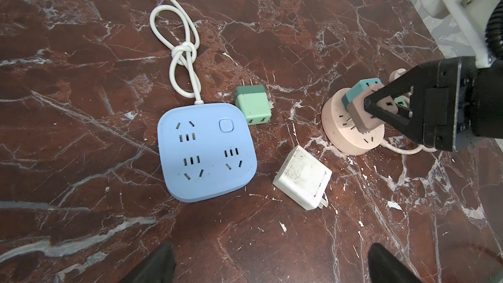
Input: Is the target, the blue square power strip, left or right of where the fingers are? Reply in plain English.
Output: Aligning the TCP with the blue square power strip requires a shift to the left.
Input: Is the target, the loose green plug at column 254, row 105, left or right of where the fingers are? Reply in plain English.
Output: Aligning the TCP with the loose green plug at column 254, row 105 requires a shift to the left.
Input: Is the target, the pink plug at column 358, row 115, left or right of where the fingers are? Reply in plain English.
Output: Aligning the TCP with the pink plug at column 358, row 115 requires a shift to the right.
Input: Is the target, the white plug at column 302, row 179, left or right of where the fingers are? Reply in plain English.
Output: Aligning the TCP with the white plug at column 302, row 179 requires a shift to the right.
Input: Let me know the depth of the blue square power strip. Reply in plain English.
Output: The image puts the blue square power strip at a depth of 8.7 inches.
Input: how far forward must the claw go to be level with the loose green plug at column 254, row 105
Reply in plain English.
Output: The along-axis distance from the fingertips to the loose green plug at column 254, row 105 works out to 7.9 inches.
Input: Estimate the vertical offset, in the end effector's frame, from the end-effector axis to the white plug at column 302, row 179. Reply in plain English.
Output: The gripper's vertical error to the white plug at column 302, row 179, expressed in its own frame, is 2.6 inches down.
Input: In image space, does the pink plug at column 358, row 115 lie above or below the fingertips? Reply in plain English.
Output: The pink plug at column 358, row 115 appears above the fingertips in the picture.
